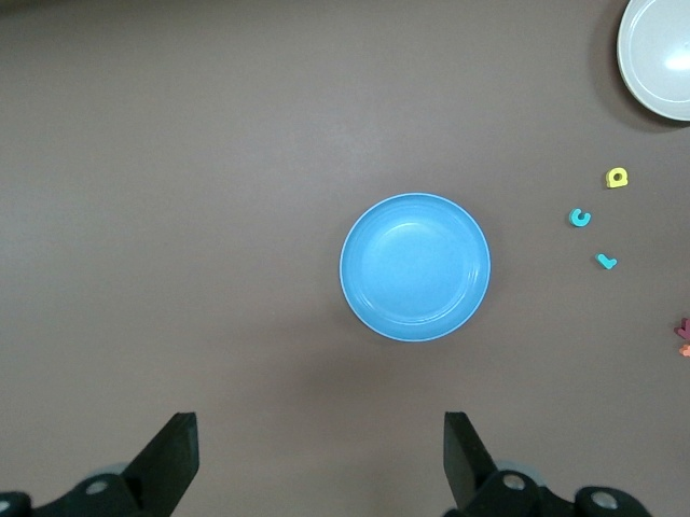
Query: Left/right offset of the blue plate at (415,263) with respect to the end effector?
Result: 10.0 cm right.
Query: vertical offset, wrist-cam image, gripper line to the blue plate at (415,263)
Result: Just 2.7 cm up.
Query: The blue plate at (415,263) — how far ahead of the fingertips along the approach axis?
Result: About 40.6 cm along the axis.
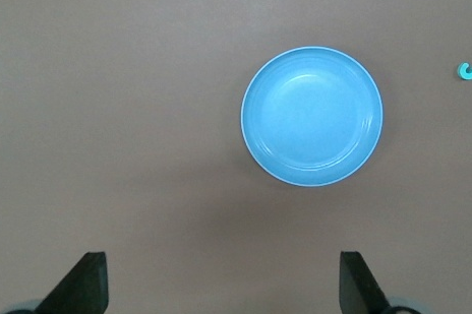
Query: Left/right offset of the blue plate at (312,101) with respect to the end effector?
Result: 10.0 cm right.
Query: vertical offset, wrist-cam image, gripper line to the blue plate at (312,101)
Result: Just 4.1 cm up.
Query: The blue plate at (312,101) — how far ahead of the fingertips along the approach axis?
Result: About 40.6 cm along the axis.
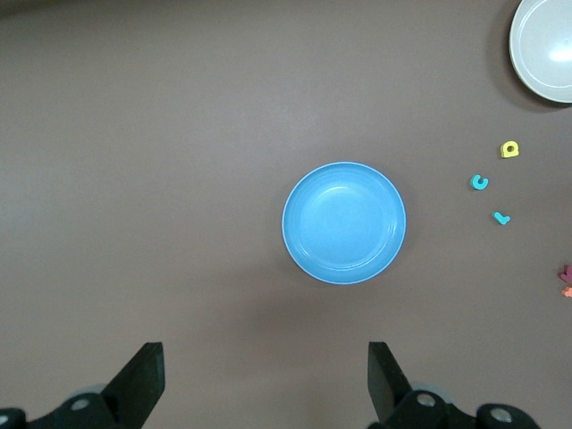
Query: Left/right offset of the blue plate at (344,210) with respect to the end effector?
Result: 10.1 cm right.
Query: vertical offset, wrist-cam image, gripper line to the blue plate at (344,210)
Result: Just 3.9 cm up.
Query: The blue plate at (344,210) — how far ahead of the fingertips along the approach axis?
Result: About 41.0 cm along the axis.
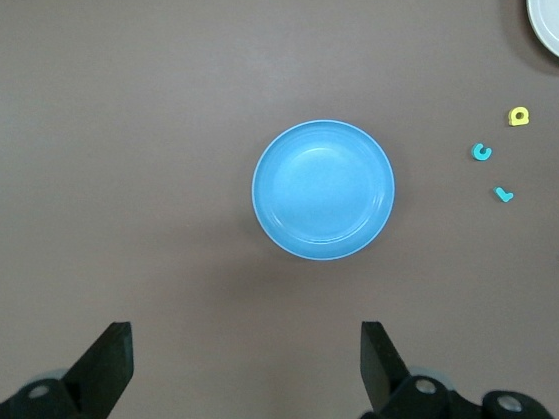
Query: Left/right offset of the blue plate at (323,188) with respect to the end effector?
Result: 8.3 cm right.
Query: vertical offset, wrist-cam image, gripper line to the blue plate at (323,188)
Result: Just 2.0 cm up.
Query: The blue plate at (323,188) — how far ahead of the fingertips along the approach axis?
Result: About 39.5 cm along the axis.
